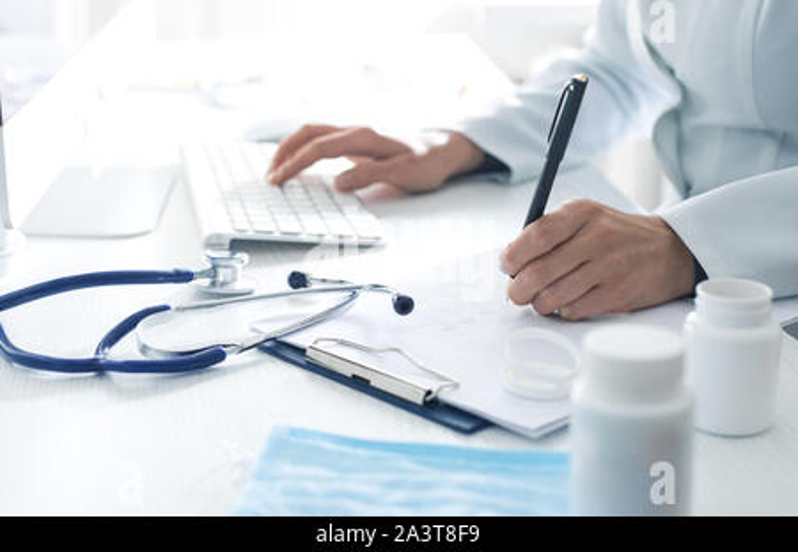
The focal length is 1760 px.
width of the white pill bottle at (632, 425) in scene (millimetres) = 53
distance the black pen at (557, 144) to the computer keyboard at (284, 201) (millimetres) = 299
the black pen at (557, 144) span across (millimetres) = 11
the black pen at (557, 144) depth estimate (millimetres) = 1051
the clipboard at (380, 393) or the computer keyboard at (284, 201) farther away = computer keyboard
